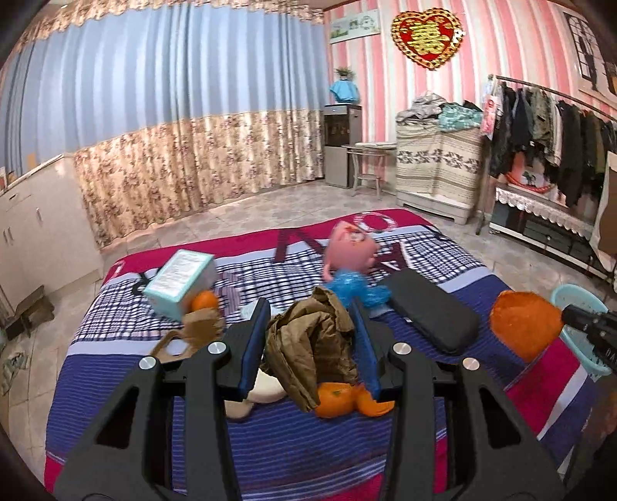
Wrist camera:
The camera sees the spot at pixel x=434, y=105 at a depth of 1.58 m.
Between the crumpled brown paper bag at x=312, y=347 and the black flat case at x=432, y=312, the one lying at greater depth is the black flat case.
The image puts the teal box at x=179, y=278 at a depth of 0.30 m.
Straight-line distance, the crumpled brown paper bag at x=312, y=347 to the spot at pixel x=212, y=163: 2.44 m.
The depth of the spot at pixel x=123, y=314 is 0.28 m.
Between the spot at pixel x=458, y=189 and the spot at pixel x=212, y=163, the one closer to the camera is the spot at pixel x=458, y=189.
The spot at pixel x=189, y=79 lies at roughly 1.61 m from the camera.
